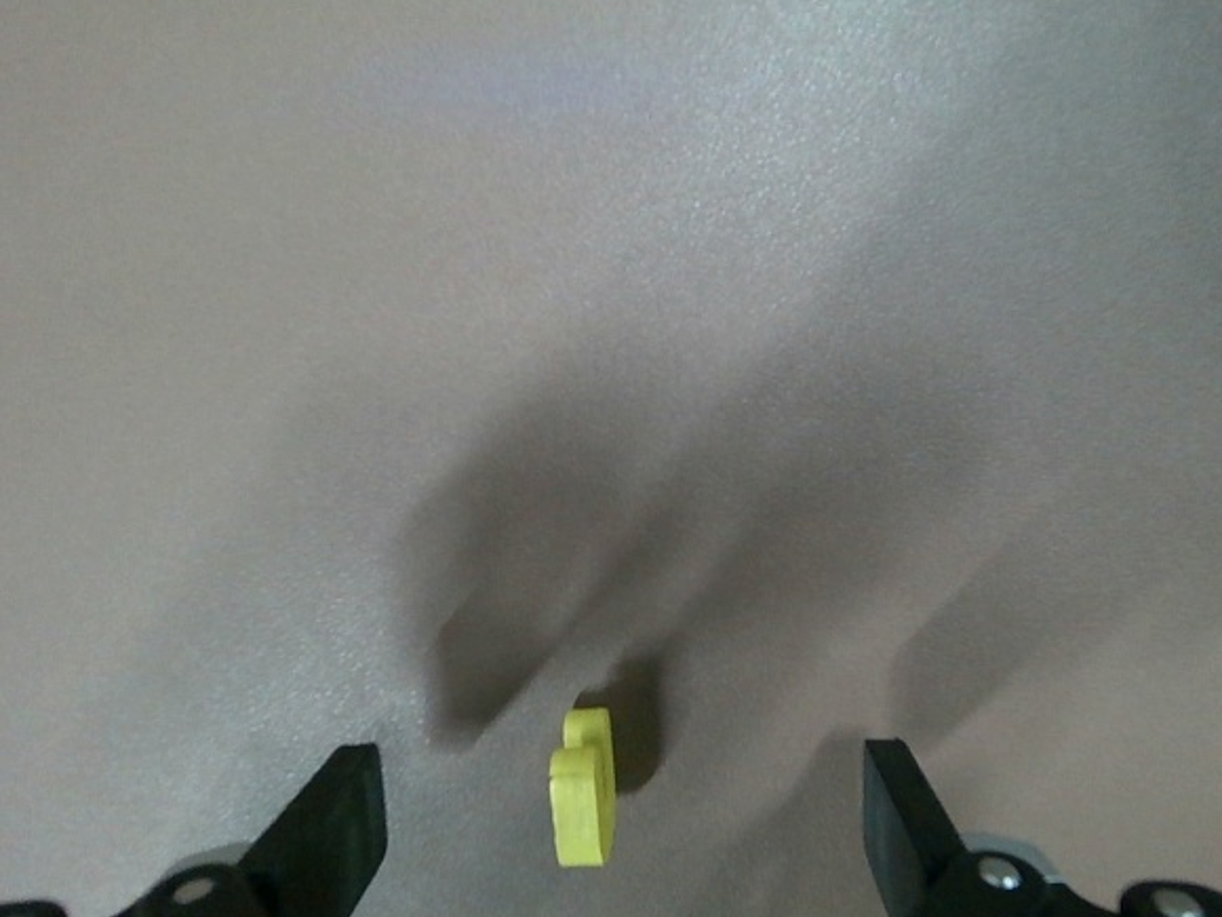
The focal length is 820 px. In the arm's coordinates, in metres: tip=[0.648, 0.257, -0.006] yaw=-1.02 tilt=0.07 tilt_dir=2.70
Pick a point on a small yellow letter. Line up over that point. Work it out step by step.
Small yellow letter: pixel (584, 789)
Where the gripper would land: (624, 753)
Gap right in the picture ≈ -0.004 m
Gap up in the picture ≈ 0.005 m (as if seen from straight overhead; perspective puts the point's pixel below the landing spot)
Picture right, in the arm's axes = (cos(yaw), sin(yaw)) = (cos(-1.02), sin(-1.02)) = (0.523, -0.852)
Picture up, in the arm's axes = (-sin(yaw), cos(yaw)) = (0.852, 0.523)
Move = gap right * picture right + gap up * picture up = -0.004 * (0.523, -0.852) + 0.005 * (0.852, 0.523) = (0.002, 0.006) m
New position = tip + move = (0.648, 0.257) + (0.002, 0.006) = (0.650, 0.263) m
Distance to move = sqrt(0.002^2 + 0.006^2) = 0.006 m
Lined up before moving (within 0.02 m)? 0.006 < 0.02, so yes
